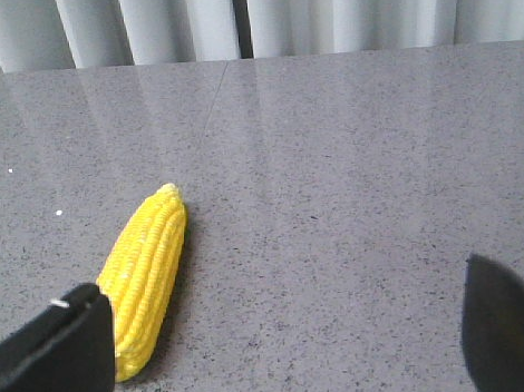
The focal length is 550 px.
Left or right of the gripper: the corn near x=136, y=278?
Confirmed: left.

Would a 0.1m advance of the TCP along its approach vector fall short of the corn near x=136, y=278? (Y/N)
Y

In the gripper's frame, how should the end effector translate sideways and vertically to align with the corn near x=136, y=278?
Shift 0.097m left and 0.119m down.

